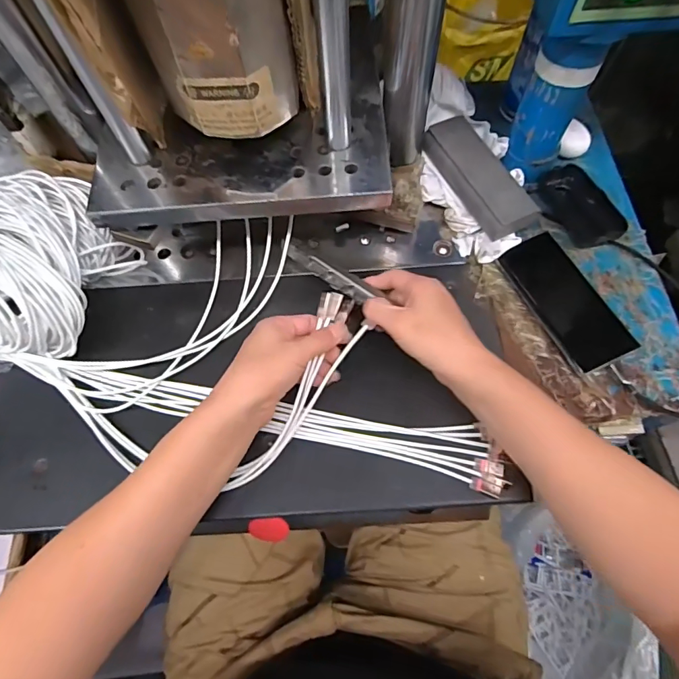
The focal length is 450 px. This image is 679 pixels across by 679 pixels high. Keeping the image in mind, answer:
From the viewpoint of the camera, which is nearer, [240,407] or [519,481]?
[240,407]

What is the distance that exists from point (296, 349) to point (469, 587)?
361mm

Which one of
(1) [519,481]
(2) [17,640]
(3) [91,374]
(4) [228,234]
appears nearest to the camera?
(2) [17,640]

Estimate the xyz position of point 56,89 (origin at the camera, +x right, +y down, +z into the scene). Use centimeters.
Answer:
(-27.0, -23.9, 42.8)

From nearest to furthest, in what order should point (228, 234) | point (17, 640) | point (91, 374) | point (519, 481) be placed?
1. point (17, 640)
2. point (519, 481)
3. point (91, 374)
4. point (228, 234)

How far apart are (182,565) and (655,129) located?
1.83m

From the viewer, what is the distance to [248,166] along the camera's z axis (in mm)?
423

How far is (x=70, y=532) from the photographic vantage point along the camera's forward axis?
32.7 centimetres

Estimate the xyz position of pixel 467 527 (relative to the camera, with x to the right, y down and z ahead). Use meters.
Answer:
(0.155, 0.226, 0.540)

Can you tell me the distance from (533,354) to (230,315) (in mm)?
325

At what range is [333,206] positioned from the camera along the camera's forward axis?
419 mm

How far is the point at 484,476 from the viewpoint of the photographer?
0.41 m

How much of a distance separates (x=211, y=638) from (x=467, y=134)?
2.105 ft

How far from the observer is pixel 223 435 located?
0.36 metres

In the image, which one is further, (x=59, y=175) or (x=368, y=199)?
(x=59, y=175)

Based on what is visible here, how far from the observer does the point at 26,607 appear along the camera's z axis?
300mm

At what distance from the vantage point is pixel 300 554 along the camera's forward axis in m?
0.58

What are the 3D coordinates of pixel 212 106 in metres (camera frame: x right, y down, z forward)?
(-0.104, -0.190, 0.366)

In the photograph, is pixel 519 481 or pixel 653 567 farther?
pixel 519 481

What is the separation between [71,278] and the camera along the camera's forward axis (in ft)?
1.45

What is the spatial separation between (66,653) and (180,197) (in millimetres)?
367

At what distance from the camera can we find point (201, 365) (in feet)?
1.56

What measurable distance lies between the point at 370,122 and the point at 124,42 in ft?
0.72
